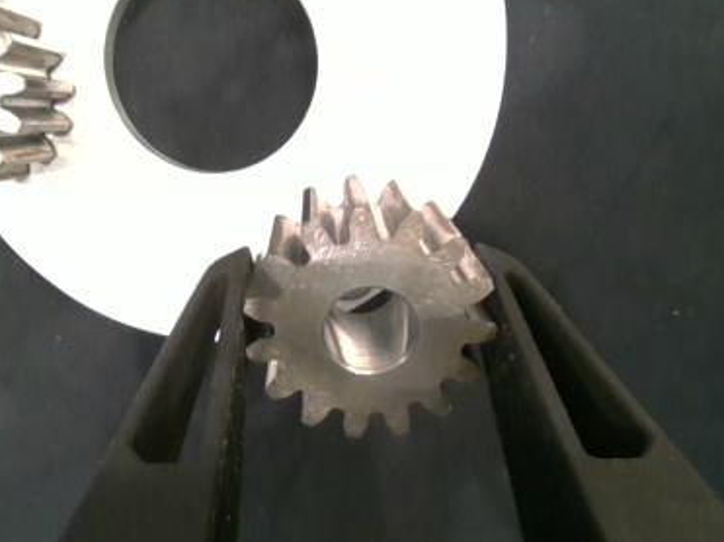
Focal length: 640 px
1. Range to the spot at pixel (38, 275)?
6.4 inches from the camera.
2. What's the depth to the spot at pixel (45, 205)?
I'd say 6.0 inches.
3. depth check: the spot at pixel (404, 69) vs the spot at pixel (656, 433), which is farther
The spot at pixel (404, 69).
